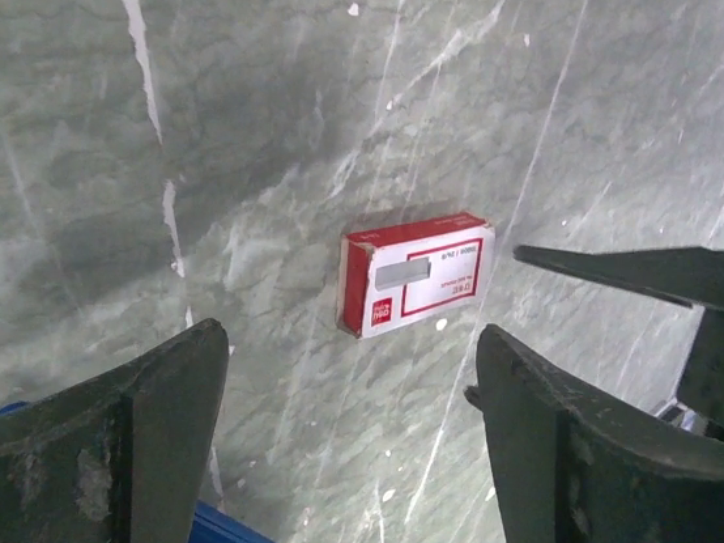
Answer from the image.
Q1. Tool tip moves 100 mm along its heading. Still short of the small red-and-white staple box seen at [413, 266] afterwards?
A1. no

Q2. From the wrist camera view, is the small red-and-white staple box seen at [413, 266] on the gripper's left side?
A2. no

